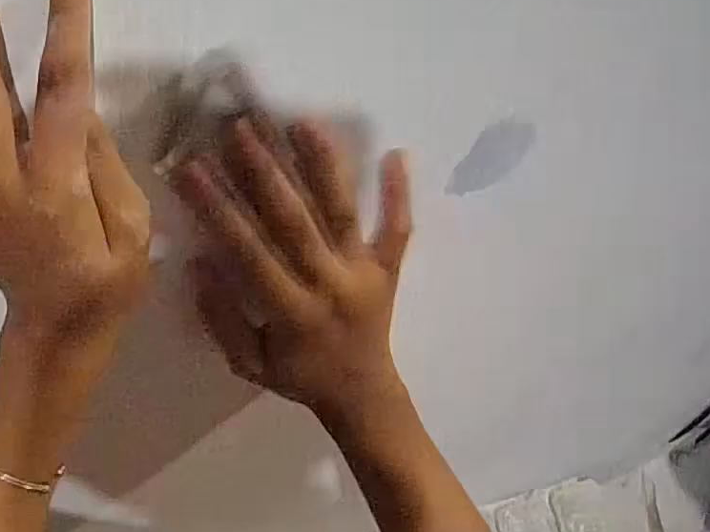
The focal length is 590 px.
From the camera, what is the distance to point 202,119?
213mm

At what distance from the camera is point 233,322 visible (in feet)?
0.878

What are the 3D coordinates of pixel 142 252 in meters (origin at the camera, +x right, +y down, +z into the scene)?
(-0.078, -0.005, 0.207)

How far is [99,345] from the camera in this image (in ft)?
0.737

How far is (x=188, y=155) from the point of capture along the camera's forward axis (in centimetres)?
22.0

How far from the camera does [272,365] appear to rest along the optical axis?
0.281m

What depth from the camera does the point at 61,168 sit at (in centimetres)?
16.9

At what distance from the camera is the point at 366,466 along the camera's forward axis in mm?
306

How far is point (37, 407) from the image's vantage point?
21.4 cm

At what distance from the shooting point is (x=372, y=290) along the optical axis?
0.930ft
